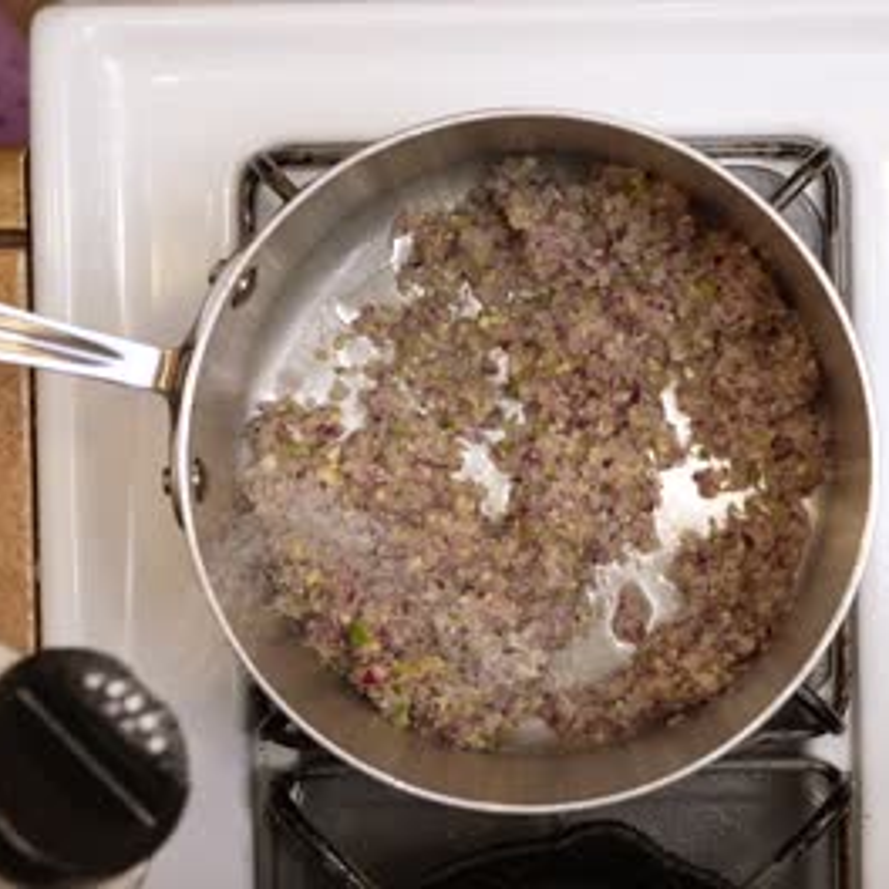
The z-distance from the camera to the pan rim is 707 millimeters.
Along the camera's viewing axis, the food in pan is 775 millimeters out.
Straight-line distance, the food in pan at column 547, row 463 to the pan rim at column 186, row 452: 123 millimeters.
The range from the camera to the surface at column 624, row 8 is 766 millimeters.
